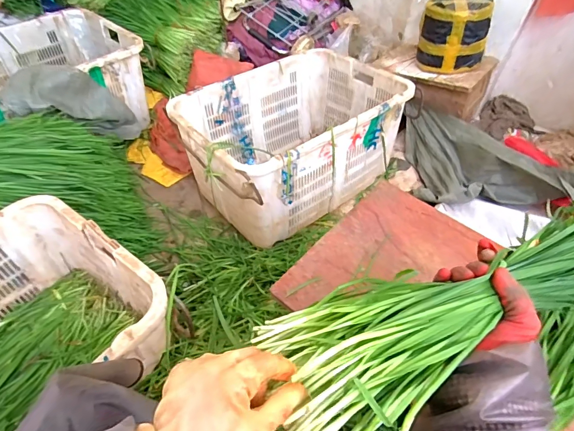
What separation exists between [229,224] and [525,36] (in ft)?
4.85

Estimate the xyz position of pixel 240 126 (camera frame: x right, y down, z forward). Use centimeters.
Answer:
(-17.0, -32.4, 136.4)

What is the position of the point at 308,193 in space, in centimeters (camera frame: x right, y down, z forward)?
(6.5, -6.7, 111.1)

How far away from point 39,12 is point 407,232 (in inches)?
65.11

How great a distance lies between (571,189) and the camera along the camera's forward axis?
1.15 meters

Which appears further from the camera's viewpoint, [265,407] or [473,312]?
[473,312]

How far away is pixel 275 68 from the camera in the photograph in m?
1.36

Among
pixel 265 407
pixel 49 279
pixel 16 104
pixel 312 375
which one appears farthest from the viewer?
pixel 16 104

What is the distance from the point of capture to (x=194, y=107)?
46.89 inches

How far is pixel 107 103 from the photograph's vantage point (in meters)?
1.33

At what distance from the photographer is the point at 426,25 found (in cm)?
137.7

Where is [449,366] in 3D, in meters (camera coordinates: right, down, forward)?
(0.157, 0.145, 0.359)

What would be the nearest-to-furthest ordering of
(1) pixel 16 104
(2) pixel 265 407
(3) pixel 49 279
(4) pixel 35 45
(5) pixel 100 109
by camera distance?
(2) pixel 265 407
(3) pixel 49 279
(1) pixel 16 104
(5) pixel 100 109
(4) pixel 35 45

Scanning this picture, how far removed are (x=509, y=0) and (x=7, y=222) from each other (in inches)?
69.56

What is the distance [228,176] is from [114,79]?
0.71 meters

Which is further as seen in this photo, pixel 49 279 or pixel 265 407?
pixel 49 279

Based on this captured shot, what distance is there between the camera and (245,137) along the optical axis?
140.8 cm

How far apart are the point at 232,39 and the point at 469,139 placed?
114.3cm

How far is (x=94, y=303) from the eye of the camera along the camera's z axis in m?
0.90

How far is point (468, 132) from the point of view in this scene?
4.601ft

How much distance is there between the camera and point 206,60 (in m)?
1.60

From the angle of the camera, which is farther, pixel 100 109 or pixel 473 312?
pixel 100 109

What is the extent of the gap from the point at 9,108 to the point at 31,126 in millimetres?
155
